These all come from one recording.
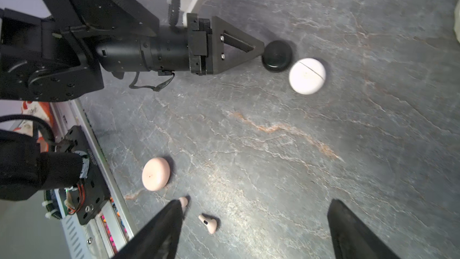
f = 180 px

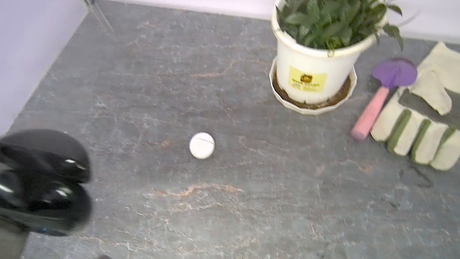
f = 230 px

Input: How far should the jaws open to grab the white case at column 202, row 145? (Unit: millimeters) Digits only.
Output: 52
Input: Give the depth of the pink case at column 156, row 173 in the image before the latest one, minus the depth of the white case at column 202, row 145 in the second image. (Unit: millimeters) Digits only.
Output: -164
